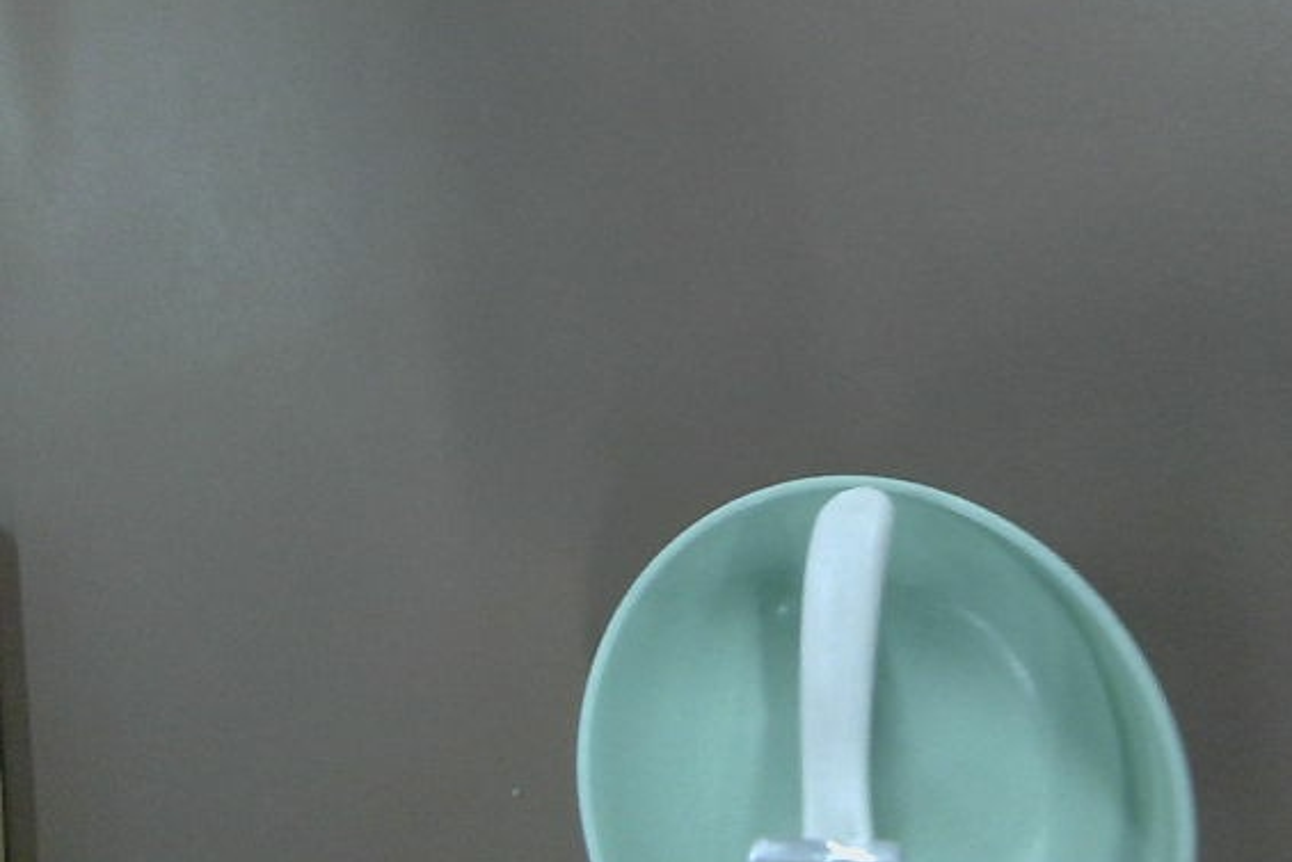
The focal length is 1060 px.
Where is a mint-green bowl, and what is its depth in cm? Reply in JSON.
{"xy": [1030, 755], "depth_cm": 26.1}
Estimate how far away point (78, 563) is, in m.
0.40
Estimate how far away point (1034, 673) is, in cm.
25.9
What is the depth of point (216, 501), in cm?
37.7
